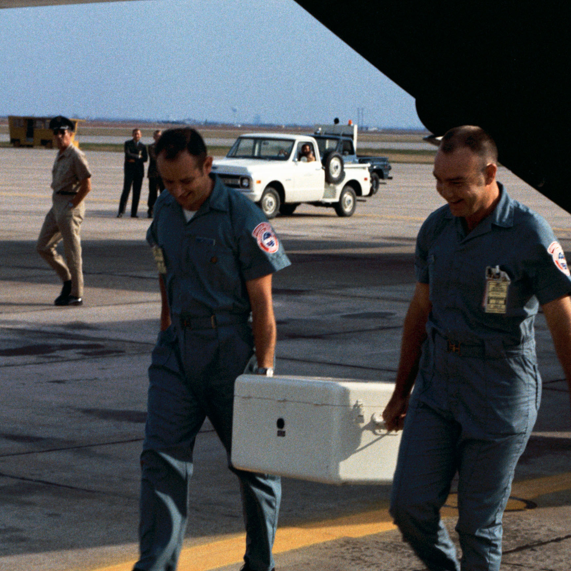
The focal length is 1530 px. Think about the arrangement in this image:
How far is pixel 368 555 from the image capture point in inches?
276

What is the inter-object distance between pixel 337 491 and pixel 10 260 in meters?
13.3

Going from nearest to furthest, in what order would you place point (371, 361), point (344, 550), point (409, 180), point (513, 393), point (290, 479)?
point (513, 393) < point (344, 550) < point (290, 479) < point (371, 361) < point (409, 180)

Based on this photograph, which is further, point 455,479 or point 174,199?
point 455,479

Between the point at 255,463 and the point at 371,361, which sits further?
the point at 371,361

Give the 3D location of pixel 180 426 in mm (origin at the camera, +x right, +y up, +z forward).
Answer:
(-423, -567, 6095)

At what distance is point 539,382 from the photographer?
19.0 ft

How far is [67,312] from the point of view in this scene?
1555 centimetres

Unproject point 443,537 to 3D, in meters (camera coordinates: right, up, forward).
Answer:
(0.56, -0.90, 5.45)

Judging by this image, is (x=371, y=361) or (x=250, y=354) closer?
(x=250, y=354)

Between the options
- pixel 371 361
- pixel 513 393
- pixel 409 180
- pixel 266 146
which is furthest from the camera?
pixel 409 180

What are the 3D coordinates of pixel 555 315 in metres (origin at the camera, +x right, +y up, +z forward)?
(0.92, -0.10, 5.30)

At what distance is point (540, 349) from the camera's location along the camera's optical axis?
568 inches

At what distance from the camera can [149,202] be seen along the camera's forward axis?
34358mm

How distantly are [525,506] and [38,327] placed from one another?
723cm

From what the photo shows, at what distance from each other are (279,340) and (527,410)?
879 cm

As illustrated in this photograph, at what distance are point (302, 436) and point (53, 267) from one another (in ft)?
35.3

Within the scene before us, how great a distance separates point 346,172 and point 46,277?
1774 cm

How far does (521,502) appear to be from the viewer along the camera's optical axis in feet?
26.8

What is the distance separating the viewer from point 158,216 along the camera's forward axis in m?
6.28

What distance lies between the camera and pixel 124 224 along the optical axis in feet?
97.4

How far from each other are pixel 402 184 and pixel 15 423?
46.2 metres

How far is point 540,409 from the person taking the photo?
447 inches
